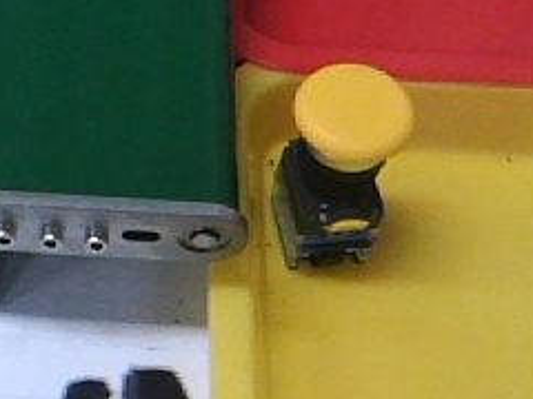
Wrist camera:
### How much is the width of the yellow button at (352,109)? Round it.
0.04 metres, roughly.

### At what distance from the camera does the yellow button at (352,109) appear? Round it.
0.34 metres.

